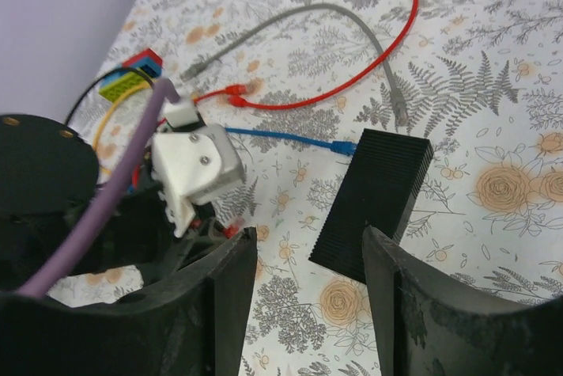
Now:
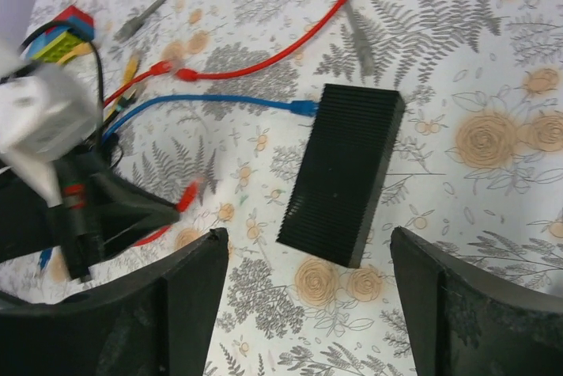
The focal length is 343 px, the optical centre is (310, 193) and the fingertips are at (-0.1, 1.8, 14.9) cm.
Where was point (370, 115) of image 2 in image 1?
[403, 158]
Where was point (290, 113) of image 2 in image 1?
[329, 151]
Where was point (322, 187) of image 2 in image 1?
[354, 216]
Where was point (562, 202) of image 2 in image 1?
out of view
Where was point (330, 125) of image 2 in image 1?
[365, 163]
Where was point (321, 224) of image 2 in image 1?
[351, 248]
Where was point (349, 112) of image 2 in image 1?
[385, 153]
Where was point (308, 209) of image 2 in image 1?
[340, 233]
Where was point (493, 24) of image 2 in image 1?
[511, 93]
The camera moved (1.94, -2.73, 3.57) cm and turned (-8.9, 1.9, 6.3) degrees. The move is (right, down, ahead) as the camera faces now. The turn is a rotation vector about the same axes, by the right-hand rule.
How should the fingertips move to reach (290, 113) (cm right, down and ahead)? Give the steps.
Match in image 1: (329, 151)
Lens distortion: small
Corrected for the turn = (329, 151) rotated by (8.9, -1.9, -6.3) degrees = (310, 94)
Parallax in x = 310 - 290 = 20 px
Pixels from centre = 310 - 310 = 0 px
Depth = (focal length × move right - pixels from centre × move ahead) / parallax = (343 × 1.94 - 0 × 3.57) / 20 = (665.42 - 0) / 20 = 665.42 / 20 = 33.3 cm
Right of the camera = (x - centre x) × depth / focal length = (290 - 310) × 33.3 / 343 = -1.9 cm
Down from the camera = (y - centre y) × depth / focal length = (113 - 193) × 33.3 / 343 = -7.8 cm
Offset = (right, down, depth) - fingertips = (-1.9, -7.8, 33.3) - (-0.1, 1.8, 14.9) = (-1.8, -9.6, 18.4) cm
Between the fingers? no
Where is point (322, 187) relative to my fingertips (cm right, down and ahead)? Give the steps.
Match in image 1: (354, 216)
Lens distortion: small
Corrected for the turn = (354, 216) rotated by (8.9, -1.9, -6.3) degrees = (342, 158)
Parallax in y = 158 - 187 = -29 px
Pixels from centre = 158 - 193 = -35 px
Depth = (focal length × move down - pixels from centre × move ahead) / parallax = (343 × (-2.73) - (-35) × 3.57) / (-29) = (-936.39 - (-124.95)) / (-29) = -811.44 / (-29) = 28.0 cm
Right of the camera = (x - centre x) × depth / focal length = (322 - 310) × 28.0 / 343 = 1.0 cm
Down from the camera = (y - centre y) × depth / focal length = (187 - 193) × 28.0 / 343 = -0.5 cm
Offset = (right, down, depth) - fingertips = (1.0, -0.5, 28.0) - (-0.1, 1.8, 14.9) = (1.1, -2.3, 13.1) cm
Between the fingers? no
